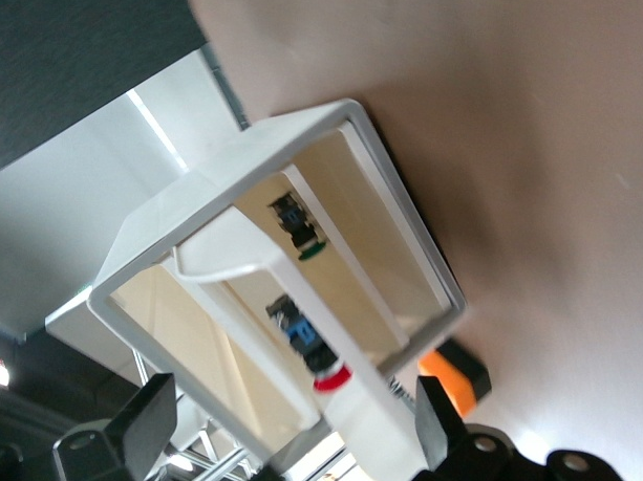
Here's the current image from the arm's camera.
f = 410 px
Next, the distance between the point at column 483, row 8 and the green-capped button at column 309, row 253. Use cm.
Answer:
31.2 cm
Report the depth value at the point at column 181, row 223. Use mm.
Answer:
342 mm
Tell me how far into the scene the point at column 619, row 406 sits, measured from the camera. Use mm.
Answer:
333 mm
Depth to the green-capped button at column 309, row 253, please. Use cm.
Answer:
47.3 cm
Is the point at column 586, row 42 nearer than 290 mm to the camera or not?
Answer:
Yes
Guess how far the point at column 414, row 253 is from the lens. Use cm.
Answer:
44.3 cm
